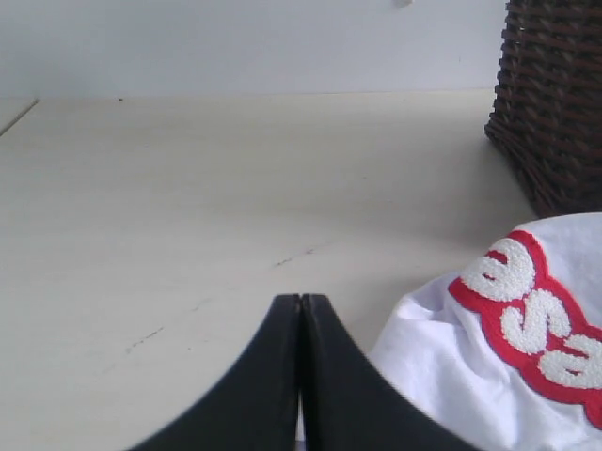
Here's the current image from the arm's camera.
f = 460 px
The camera depth at the spot at 208,42 is 0.63 meters.
Seen from the camera, the spot at 377,86 lies at a depth of 0.68 meters.
In this image, the depth of the spot at 229,109 is roughly 0.64 meters.
Measured from the camera, the spot at 304,148 is 0.55 meters away.
Seen from the camera, of the spot at 433,84 and the spot at 582,200 the further one is the spot at 433,84.
